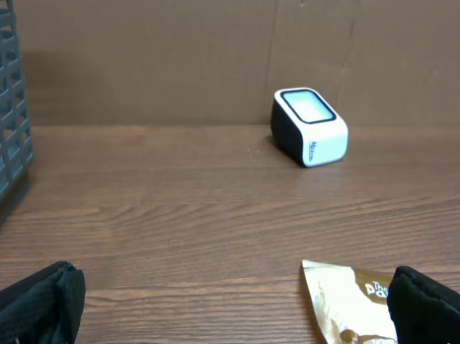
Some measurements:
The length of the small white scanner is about 5.7 inches.
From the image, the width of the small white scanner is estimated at 4.0 inches.
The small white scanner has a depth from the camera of 18.7 inches.
